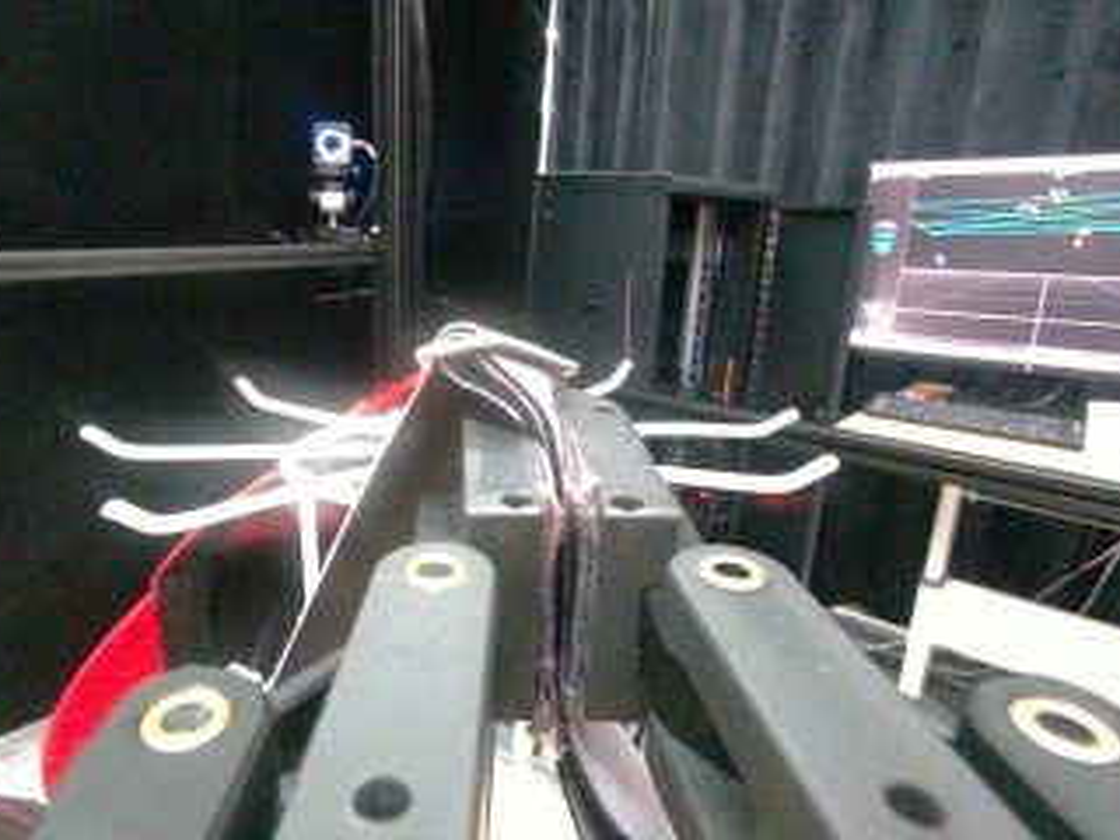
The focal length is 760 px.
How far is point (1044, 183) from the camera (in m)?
1.26
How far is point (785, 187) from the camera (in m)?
1.91
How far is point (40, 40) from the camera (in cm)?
109.9
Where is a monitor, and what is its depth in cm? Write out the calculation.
Position in the image: (1037, 253)
Edges: (1027, 159), (1027, 369)
Size in the image = 369 - 159 = 210 px
Actual size ~ 35.5 cm
Distance = focal length * actual size / size in the image = 760 * 35.5 / 210 = 128.5 cm
